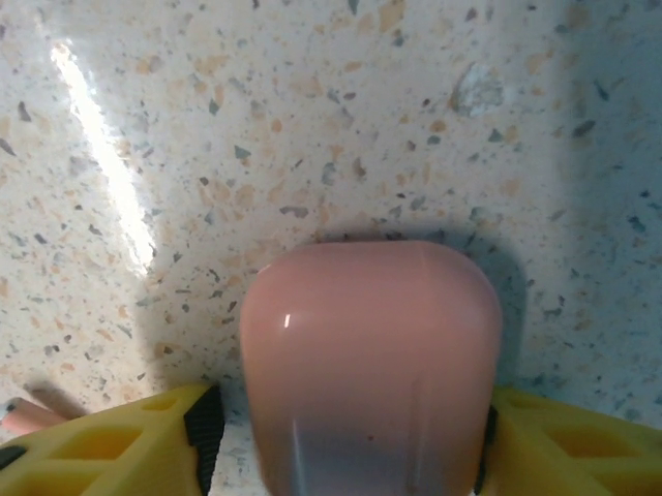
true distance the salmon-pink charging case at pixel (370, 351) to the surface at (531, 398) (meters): 0.039
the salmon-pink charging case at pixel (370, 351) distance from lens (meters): 0.062
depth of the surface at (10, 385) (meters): 0.091
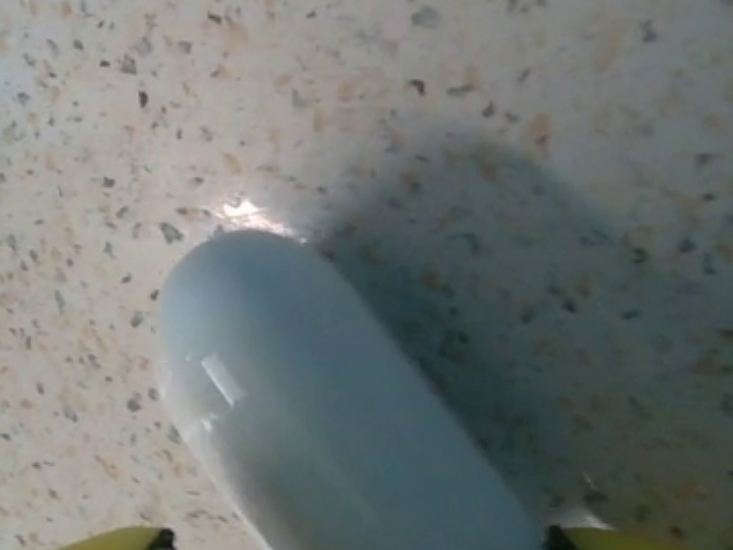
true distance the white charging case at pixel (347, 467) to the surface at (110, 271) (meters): 0.071
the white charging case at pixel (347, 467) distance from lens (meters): 0.082
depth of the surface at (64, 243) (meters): 0.139
